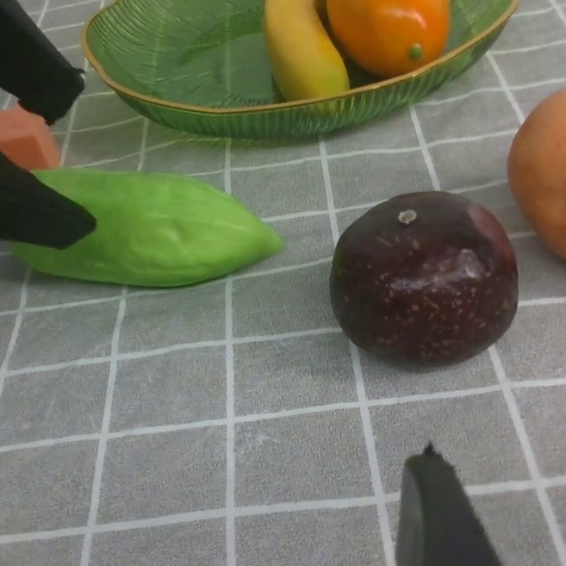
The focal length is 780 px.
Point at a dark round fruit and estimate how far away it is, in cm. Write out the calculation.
Location: (423, 276)
Opposite edges: (329, 279), (518, 279)
Apparent span = 518 - 329 = 189 px
Actual span ≈ 6.2 cm
Depth = focal length * actual span / apparent span = 780 * 6.2 / 189 = 25.6 cm
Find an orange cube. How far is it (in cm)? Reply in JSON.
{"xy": [19, 138], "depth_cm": 40.2}
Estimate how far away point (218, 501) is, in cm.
26.0
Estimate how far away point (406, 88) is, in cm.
37.7
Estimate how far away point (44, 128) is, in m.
0.419
